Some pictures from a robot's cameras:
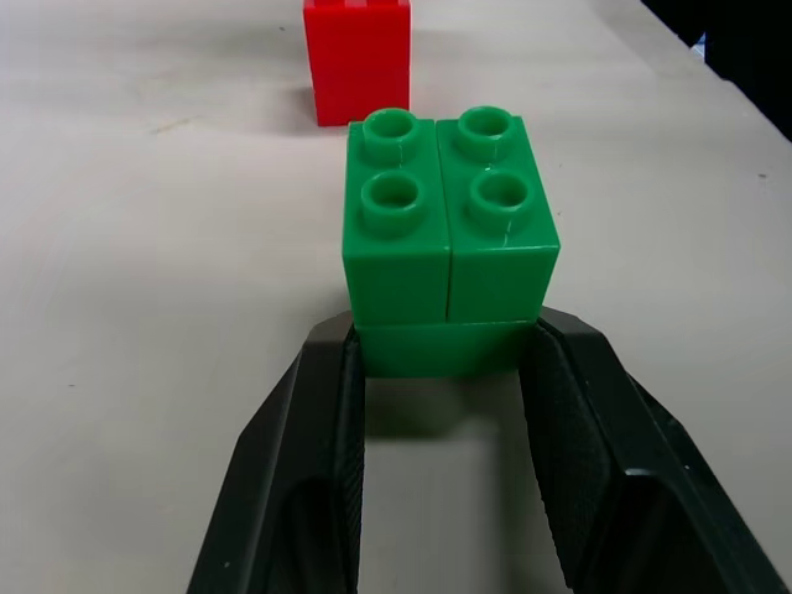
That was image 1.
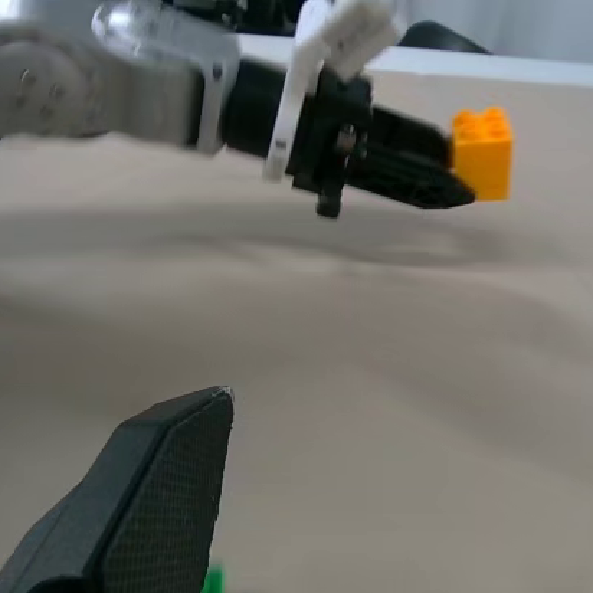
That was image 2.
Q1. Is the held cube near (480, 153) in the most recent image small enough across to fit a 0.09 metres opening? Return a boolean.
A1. true

